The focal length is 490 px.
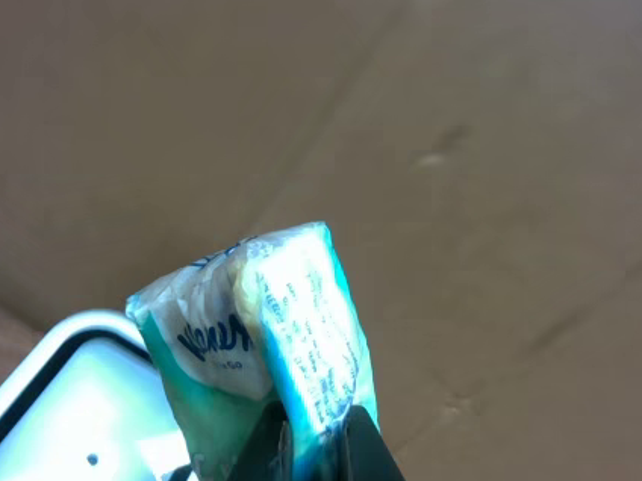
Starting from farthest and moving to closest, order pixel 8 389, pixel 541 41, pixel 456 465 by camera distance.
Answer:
pixel 456 465, pixel 8 389, pixel 541 41

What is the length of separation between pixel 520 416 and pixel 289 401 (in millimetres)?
227

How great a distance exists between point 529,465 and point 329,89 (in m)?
0.244

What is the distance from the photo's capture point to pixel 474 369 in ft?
0.825

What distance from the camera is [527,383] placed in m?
0.248

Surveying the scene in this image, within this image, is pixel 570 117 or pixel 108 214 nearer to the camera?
pixel 570 117

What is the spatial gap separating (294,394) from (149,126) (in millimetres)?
174

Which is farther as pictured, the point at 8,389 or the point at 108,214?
the point at 108,214

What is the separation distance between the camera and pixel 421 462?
0.301 meters

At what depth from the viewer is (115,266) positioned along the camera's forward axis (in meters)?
0.268

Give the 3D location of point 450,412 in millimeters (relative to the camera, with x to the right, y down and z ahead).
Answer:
(73, 97, 272)

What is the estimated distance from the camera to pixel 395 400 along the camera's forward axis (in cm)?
27.6

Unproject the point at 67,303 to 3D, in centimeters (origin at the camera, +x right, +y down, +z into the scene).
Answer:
(-14.9, 3.7, 29.1)

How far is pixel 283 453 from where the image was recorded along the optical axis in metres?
0.069

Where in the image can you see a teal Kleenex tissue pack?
(261, 336)

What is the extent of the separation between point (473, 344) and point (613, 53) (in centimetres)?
14.1

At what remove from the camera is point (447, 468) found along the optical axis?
300 mm

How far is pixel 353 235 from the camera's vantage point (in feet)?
0.734
